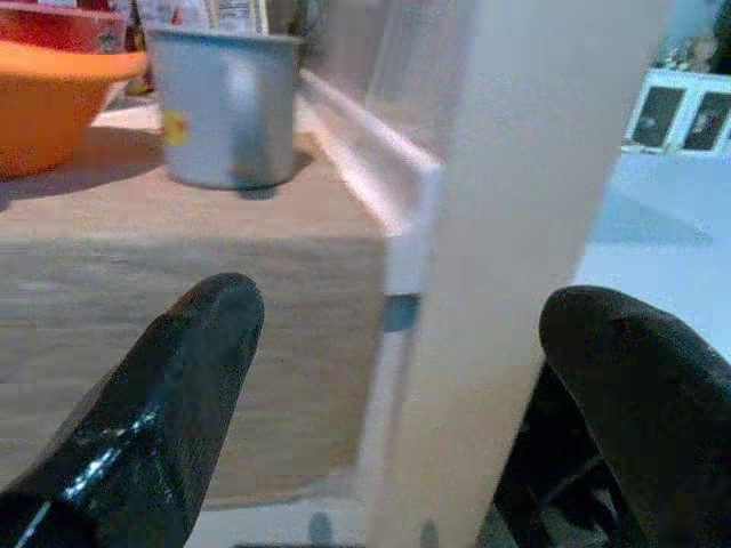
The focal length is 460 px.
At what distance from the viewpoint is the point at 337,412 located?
28.0cm

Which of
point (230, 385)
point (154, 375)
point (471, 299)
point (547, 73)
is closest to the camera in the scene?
point (154, 375)

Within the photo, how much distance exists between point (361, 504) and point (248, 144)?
0.858 ft

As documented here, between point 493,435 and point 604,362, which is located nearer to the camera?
point 604,362

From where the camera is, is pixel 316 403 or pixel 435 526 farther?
pixel 435 526

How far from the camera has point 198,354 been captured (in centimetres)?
6.9

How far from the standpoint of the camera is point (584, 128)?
21.9cm

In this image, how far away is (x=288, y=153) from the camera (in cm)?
27.5

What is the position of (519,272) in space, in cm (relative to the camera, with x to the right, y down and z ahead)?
(8.4, 0.2, 25.4)

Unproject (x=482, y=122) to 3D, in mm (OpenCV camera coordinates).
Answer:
(52, -65, 208)

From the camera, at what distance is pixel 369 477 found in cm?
32.2

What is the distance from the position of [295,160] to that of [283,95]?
5.5cm

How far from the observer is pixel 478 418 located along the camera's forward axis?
0.31 m

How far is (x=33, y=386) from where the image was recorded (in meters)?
0.22

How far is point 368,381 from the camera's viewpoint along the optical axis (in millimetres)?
274

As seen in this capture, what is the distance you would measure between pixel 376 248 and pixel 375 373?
86mm

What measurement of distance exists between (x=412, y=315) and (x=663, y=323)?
184mm

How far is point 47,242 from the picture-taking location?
0.623 ft

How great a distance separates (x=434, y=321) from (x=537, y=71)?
0.440 ft

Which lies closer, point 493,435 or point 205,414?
point 205,414

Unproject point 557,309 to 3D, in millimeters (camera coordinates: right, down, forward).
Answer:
(40, 9, 96)

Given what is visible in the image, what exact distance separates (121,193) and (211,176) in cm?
4.5

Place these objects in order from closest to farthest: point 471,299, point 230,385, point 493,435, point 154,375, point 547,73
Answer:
point 154,375
point 230,385
point 547,73
point 471,299
point 493,435
